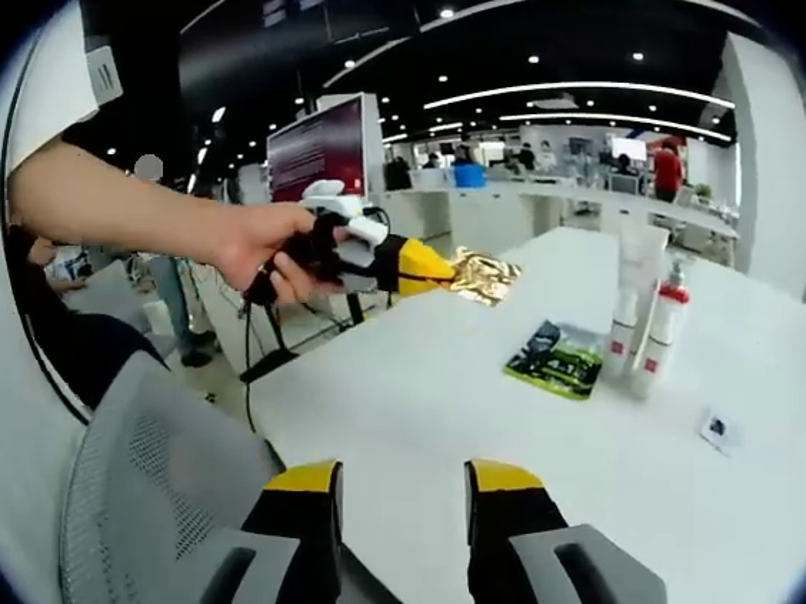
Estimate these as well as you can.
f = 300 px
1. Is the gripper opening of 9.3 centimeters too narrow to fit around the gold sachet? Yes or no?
No
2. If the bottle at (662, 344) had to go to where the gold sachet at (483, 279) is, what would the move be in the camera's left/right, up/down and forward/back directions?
19.3 centimeters to the left; 5.7 centimeters up; 2.1 centimeters forward
